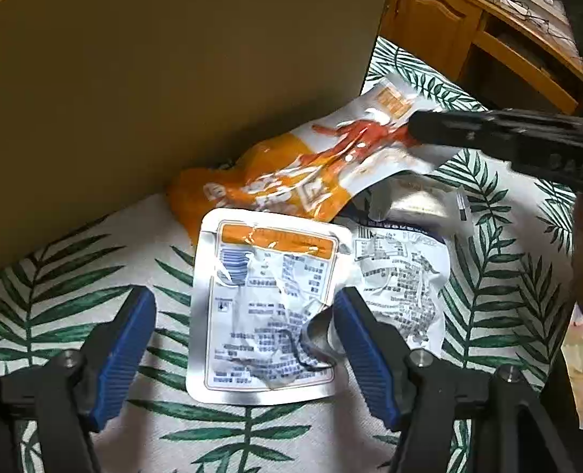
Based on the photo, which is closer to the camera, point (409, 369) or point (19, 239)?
point (409, 369)

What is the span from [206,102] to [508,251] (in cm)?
20.5

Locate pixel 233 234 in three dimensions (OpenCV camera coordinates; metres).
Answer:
(-0.024, -0.001, 0.137)

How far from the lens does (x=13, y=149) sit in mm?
88

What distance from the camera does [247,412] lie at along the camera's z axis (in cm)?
12.0

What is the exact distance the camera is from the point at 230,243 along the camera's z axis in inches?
5.34

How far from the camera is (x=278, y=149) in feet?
0.550

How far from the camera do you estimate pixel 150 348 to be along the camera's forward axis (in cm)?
12.6

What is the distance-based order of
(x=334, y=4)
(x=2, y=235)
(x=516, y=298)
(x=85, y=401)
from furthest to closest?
1. (x=516, y=298)
2. (x=334, y=4)
3. (x=2, y=235)
4. (x=85, y=401)

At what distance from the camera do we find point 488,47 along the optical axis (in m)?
0.925

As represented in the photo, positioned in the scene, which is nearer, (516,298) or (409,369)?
(409,369)

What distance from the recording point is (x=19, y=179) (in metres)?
0.100

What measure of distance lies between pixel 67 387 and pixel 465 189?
243 millimetres

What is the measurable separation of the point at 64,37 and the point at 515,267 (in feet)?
0.856

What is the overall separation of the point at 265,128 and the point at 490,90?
62.79 inches

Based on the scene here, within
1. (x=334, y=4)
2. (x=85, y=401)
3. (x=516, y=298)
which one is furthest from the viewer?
(x=516, y=298)

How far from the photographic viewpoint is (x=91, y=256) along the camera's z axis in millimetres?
142

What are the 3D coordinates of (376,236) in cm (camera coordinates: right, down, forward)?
(4.3, 0.0, 16.3)

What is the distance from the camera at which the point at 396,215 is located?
17.2 centimetres

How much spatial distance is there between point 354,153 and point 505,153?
0.082 m

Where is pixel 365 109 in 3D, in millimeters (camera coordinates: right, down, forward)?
(48, -78, 192)
